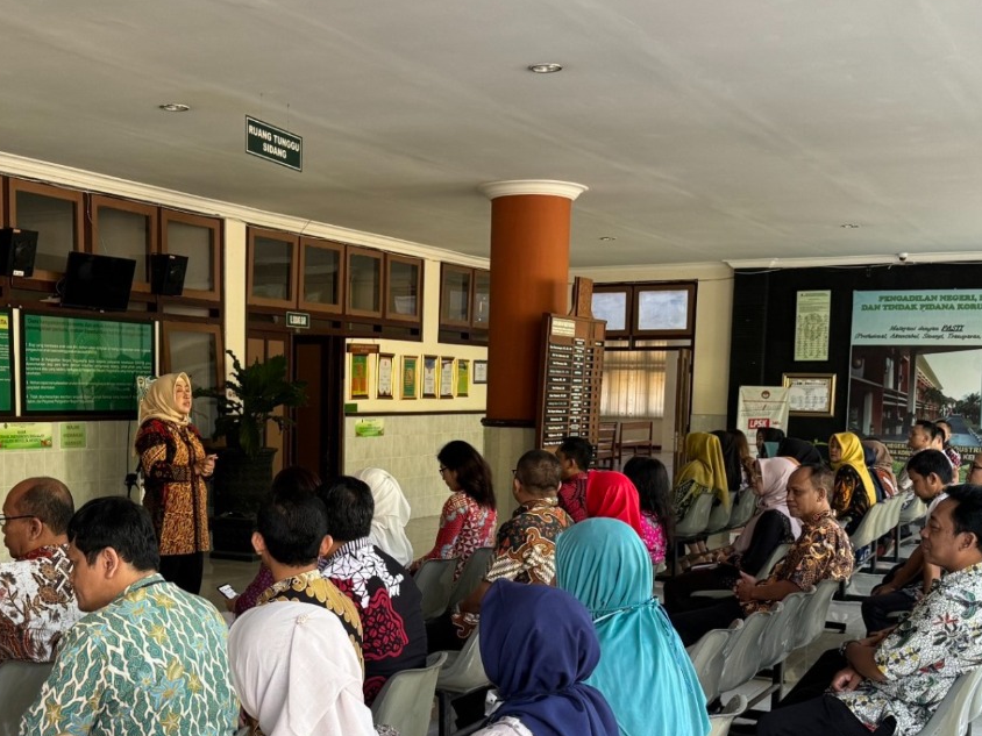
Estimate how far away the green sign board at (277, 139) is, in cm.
635.2
